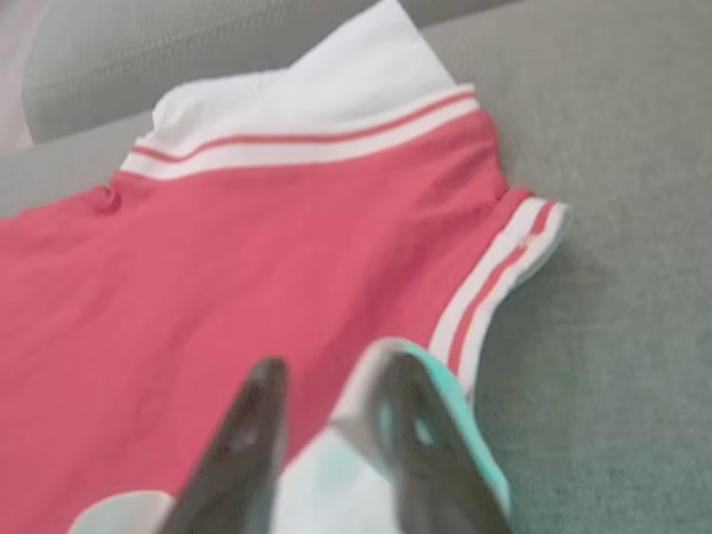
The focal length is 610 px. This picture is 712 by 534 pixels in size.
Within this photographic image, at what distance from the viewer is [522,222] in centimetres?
16.8

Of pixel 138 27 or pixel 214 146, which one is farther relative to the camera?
pixel 138 27

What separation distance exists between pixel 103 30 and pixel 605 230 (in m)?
0.470

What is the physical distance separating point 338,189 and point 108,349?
0.322 feet

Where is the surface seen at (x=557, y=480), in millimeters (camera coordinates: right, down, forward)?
(47, 50, 138)

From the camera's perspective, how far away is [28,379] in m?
0.212

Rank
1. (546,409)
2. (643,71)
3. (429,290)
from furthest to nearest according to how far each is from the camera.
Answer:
(643,71)
(429,290)
(546,409)

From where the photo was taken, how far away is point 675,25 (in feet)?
0.775

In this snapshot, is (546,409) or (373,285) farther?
(373,285)

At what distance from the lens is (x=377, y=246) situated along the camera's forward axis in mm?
184

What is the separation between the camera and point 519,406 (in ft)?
0.498

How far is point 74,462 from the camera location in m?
0.179

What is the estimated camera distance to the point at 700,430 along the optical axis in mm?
136

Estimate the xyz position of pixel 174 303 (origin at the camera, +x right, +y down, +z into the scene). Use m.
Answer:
(-0.064, 0.013, 0.210)

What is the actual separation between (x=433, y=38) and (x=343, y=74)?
71 millimetres

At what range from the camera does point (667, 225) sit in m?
0.174

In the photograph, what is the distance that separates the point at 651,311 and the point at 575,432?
1.56 inches

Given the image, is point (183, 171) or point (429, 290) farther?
point (183, 171)

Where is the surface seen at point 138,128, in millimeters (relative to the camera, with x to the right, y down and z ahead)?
(-119, -75, 331)

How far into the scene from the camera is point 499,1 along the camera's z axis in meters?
0.432

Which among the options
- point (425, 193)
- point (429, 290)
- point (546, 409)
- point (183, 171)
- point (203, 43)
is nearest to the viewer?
point (546, 409)

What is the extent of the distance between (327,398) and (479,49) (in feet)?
0.580

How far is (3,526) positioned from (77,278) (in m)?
0.100
